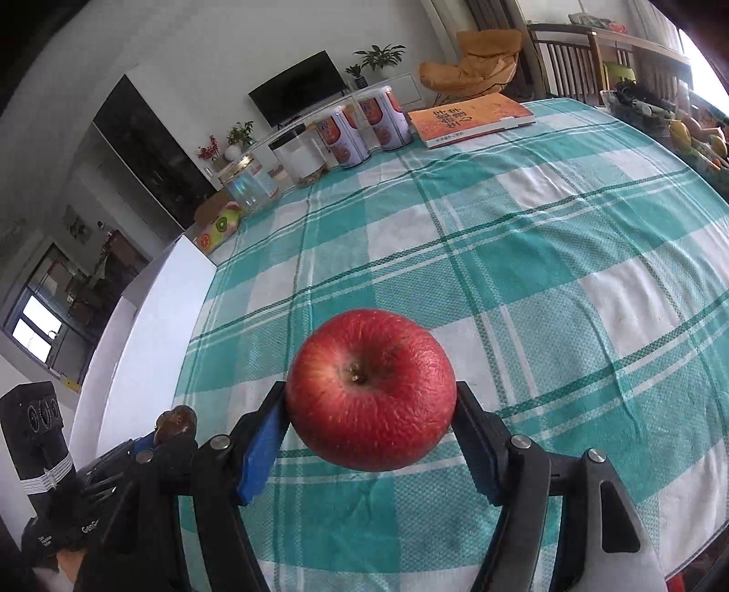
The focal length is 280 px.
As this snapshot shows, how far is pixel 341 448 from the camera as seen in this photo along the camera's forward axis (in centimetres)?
8.3

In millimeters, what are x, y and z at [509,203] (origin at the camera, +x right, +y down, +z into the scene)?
(149, -116, 253)

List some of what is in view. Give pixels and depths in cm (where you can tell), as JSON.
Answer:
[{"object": "red apple", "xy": [372, 390], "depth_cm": 8.8}, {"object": "mangosteen", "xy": [177, 421]}]

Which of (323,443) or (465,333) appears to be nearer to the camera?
(323,443)

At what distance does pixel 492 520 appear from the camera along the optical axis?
4.65 inches

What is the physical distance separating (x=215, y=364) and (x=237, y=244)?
27.9 cm

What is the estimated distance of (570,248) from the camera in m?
0.195

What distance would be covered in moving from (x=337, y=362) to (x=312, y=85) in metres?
2.943

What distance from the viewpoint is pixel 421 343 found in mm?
95

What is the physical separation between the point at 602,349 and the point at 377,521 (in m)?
0.190

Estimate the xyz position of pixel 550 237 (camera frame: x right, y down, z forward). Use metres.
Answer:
(0.165, -0.068, 0.210)

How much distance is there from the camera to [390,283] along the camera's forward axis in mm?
262

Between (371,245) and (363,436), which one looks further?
(371,245)

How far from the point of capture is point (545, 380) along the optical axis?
15.4 cm

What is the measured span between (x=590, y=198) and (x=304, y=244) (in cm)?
36.2

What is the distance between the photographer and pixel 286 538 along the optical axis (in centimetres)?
15.5

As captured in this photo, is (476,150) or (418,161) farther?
(418,161)

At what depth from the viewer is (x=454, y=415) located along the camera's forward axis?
9.6 cm
